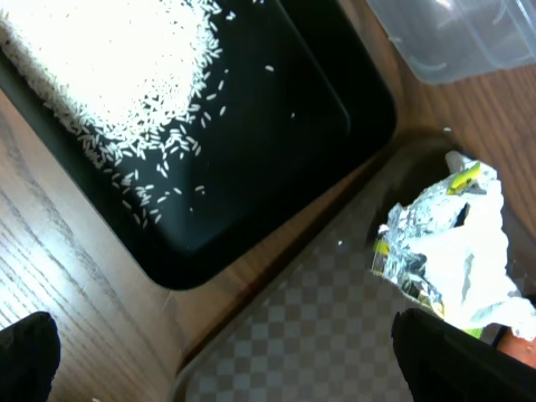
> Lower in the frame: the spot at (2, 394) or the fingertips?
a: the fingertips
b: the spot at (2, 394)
b: the spot at (2, 394)
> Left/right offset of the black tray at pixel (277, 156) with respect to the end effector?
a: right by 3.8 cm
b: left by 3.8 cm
a: right by 3.8 cm
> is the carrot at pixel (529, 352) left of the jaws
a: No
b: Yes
a: No
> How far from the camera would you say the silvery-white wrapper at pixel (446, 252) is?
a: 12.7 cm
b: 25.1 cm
b: 25.1 cm
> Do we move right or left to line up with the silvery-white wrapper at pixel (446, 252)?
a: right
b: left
a: right
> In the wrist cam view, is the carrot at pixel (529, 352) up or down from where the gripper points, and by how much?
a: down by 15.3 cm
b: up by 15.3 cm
a: down by 15.3 cm
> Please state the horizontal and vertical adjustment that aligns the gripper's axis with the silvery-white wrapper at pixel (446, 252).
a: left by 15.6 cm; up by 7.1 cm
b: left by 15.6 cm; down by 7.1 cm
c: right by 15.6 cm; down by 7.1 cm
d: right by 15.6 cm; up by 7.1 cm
c: right by 15.6 cm; down by 7.1 cm
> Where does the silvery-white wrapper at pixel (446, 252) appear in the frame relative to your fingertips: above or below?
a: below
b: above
b: above
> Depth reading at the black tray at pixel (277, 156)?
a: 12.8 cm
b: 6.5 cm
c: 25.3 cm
c: 25.3 cm
